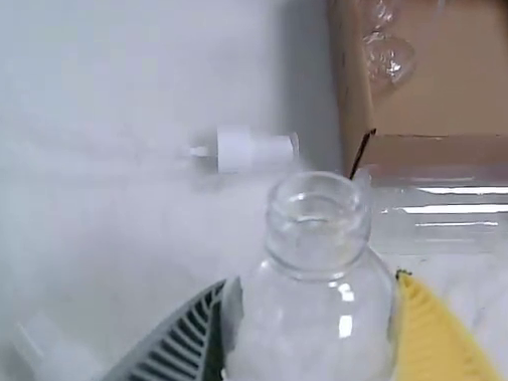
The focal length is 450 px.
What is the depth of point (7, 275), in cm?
21.0
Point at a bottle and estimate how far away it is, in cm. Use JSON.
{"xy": [458, 208], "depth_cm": 24.4}
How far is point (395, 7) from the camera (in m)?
0.277
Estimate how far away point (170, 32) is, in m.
0.280
